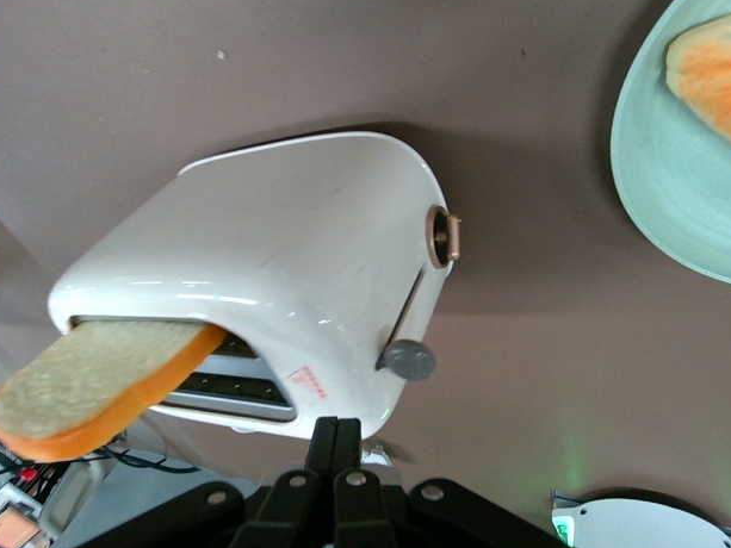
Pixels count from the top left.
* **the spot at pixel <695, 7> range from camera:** 20.1 cm.
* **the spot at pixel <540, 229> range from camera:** 30.9 cm.
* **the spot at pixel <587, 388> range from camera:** 39.1 cm.
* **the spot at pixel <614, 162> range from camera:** 24.4 cm.
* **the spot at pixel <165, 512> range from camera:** 9.7 cm.
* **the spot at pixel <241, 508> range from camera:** 10.6 cm.
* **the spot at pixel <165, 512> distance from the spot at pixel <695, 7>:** 27.4 cm.
